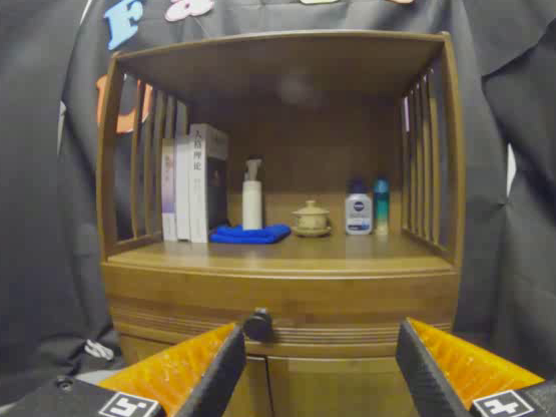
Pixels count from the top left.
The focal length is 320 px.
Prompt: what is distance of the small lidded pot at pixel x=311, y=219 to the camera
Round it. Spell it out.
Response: Sixty-eight centimetres

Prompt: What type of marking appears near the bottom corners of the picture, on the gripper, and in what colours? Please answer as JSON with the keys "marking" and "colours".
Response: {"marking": "square fiducial-style marker", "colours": ["black", "white"]}

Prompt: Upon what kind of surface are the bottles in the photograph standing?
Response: The bottles are standing on the shelf of a wooden cabinet.

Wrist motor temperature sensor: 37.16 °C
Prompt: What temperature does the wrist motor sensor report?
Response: 37.16 °C

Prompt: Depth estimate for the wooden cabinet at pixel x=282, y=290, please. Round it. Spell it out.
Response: Forty-two centimetres

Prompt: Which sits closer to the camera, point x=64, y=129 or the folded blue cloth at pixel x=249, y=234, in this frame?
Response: The folded blue cloth at pixel x=249, y=234

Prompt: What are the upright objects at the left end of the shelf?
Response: They are books standing upright with their spines facing outward.

